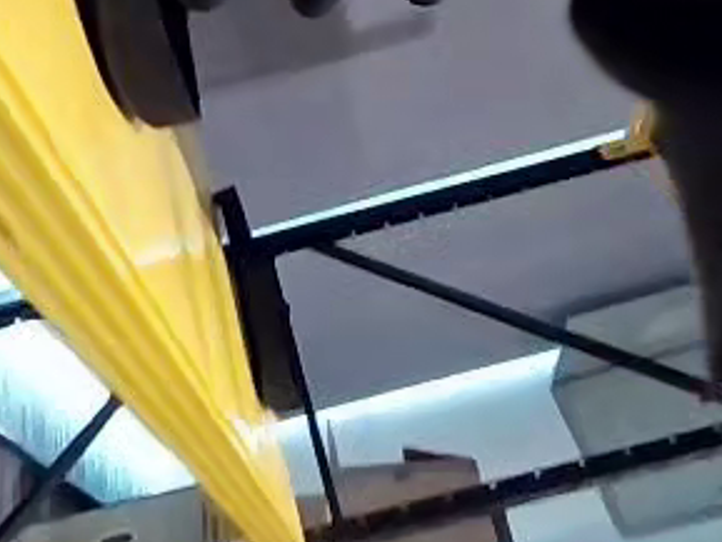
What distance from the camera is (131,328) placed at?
1.282ft

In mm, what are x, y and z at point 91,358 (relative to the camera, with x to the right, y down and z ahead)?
(-147, 49, 417)

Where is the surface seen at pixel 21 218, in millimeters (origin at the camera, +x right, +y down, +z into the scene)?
(-137, -20, 298)

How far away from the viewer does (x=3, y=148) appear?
263 millimetres

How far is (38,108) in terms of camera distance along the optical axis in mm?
261

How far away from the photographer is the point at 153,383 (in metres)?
0.452

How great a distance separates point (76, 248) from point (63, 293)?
41mm

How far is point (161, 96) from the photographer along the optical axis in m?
0.431

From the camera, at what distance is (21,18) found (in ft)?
0.917

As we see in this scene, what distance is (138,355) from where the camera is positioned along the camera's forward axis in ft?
1.380

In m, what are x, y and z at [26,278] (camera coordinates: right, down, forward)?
(-0.152, 0.004, 0.338)

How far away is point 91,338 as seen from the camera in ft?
1.304

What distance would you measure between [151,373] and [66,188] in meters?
0.177

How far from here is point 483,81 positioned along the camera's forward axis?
1.402m
